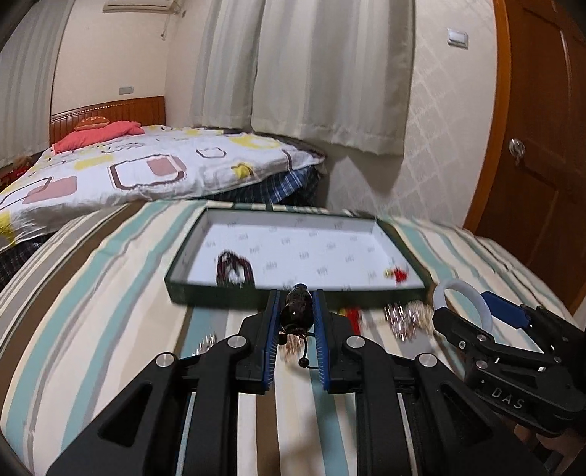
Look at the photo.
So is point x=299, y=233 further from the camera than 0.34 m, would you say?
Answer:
Yes
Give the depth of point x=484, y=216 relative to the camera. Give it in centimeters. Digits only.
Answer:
70.7
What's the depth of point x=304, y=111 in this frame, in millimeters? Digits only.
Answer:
951
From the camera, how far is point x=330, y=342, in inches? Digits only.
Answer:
3.0
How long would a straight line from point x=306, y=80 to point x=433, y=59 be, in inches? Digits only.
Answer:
22.6
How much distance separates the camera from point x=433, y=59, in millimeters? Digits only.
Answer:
609
